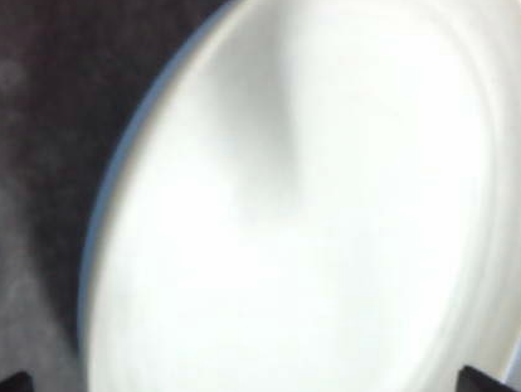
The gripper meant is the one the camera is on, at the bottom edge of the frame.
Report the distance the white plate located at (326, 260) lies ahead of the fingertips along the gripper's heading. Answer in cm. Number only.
7.7
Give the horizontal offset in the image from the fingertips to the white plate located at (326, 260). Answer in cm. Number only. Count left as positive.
-2.6
